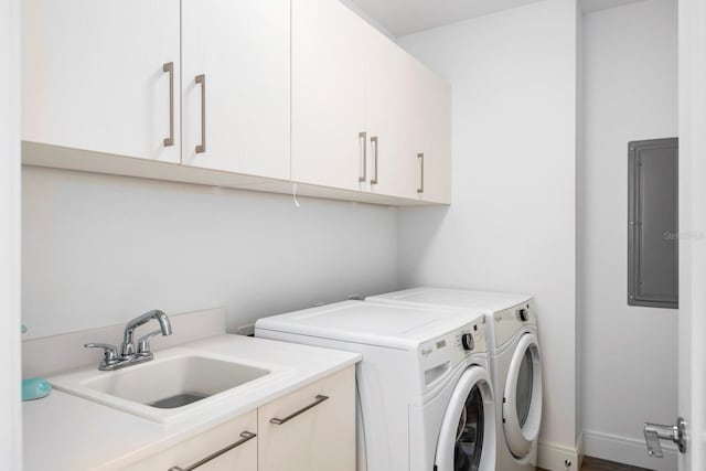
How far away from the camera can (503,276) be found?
2637 mm

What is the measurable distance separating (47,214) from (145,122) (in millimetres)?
438

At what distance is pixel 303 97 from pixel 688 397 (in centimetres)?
136

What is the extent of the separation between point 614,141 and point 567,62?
546mm

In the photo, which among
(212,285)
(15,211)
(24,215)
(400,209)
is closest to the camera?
(15,211)

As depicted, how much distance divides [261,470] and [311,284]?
121 cm

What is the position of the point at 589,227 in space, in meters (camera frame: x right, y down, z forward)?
(1.40, -0.05, 2.67)

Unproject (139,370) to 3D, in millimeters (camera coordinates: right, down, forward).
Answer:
(-638, 402, 1353)

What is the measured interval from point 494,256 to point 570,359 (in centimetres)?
68

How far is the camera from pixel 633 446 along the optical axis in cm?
252

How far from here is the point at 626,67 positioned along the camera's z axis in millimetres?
2570

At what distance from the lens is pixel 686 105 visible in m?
0.72

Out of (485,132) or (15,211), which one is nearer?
(15,211)

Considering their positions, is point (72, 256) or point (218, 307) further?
point (218, 307)

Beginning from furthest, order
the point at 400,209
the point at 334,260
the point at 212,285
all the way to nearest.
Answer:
the point at 400,209 > the point at 334,260 > the point at 212,285

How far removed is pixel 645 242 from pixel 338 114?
1.91 metres

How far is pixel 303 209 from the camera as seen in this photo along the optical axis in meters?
2.24

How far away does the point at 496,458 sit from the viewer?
1.82m

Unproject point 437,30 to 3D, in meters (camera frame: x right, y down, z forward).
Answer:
(0.53, -1.29, 2.85)

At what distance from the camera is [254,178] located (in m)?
1.48

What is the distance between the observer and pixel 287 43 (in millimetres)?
1530

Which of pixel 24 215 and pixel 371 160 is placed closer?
pixel 24 215

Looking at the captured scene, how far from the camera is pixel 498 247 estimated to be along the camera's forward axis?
105 inches
